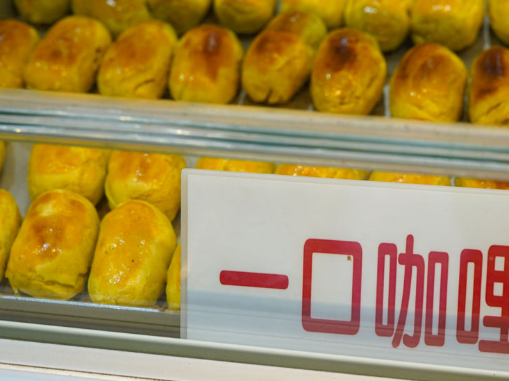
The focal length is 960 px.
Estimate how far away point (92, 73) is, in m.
0.548
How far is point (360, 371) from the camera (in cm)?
37.3
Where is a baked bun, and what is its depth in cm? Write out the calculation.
Position in the image: (53, 246)
Opposite edges: (34, 296), (75, 193)
Apparent span = sqrt((75 - 34)**2 + (296 - 193)**2) = 111 px
True span ~ 5.3 cm
Distance = focal length * true span / apparent span = 960 * 5.3 / 111 = 45.8 cm
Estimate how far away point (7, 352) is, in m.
0.381
